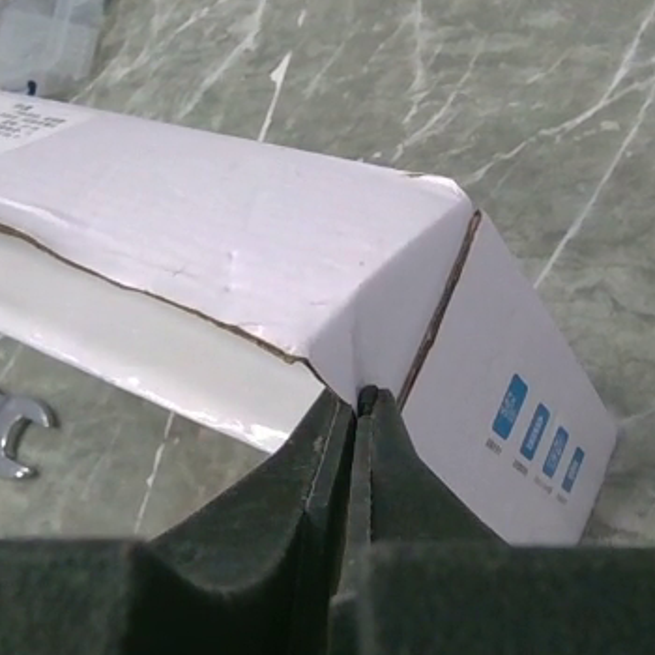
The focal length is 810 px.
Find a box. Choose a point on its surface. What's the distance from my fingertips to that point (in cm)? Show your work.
Where the fingertips would meet: pixel (357, 405), depth ≈ 14.9 cm
Box: pixel (238, 274), depth ≈ 14.5 cm
Forward = object depth - fingertip depth = 14.5 - 14.9 = -0.4 cm
Right of the fingertips ≈ -2.1 cm
Down from the fingertips ≈ -2.4 cm
Total distance = sqrt(forward^2 + right^2 + down^2) = sqrt((-0.4)^2 + (-2.1)^2 + (-2.4)^2) = 3.2 cm
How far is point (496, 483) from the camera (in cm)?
21.4
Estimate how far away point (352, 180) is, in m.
0.174
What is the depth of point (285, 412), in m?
0.164
